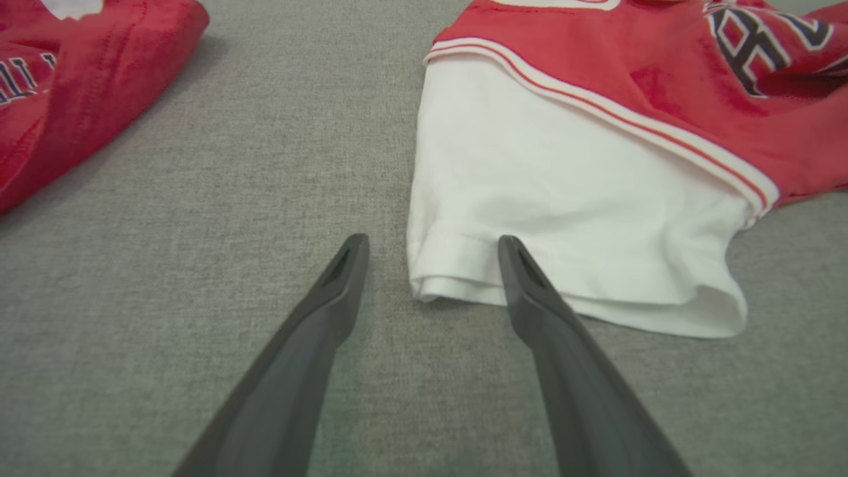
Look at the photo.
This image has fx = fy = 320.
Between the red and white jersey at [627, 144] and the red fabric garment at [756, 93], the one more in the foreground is the red and white jersey.
